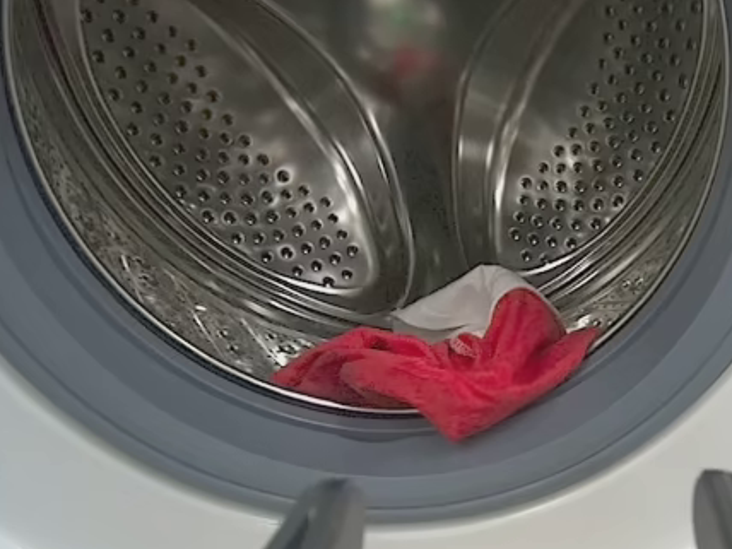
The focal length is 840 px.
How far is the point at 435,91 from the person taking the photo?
668mm

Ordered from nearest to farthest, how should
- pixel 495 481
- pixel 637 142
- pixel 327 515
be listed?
pixel 327 515 < pixel 495 481 < pixel 637 142

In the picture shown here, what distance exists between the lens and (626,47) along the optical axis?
635mm

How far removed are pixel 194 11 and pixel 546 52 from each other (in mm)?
258

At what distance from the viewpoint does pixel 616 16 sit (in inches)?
24.65

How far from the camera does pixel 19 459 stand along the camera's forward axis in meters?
0.378

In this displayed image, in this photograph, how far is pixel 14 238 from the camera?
36.0 centimetres

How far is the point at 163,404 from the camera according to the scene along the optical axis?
0.377m

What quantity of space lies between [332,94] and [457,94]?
9.5cm

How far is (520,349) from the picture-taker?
42.1cm

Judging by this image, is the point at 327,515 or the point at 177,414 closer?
the point at 327,515

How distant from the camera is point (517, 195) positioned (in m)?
0.686

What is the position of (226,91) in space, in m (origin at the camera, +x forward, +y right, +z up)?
(0.700, -0.100, 0.135)

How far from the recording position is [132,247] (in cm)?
70.8

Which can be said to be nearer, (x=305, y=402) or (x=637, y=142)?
(x=305, y=402)

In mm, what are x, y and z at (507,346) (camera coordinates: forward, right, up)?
(431, 73, -37)

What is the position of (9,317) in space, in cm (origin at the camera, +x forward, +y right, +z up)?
(35.2, -13.2, -1.9)

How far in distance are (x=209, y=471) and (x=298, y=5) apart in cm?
40.2

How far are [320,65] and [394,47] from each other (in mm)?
57

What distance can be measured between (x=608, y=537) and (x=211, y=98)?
0.474 meters

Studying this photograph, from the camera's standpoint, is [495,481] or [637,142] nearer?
[495,481]

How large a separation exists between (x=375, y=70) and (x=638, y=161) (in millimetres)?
215

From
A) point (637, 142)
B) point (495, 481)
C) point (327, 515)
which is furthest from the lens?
point (637, 142)
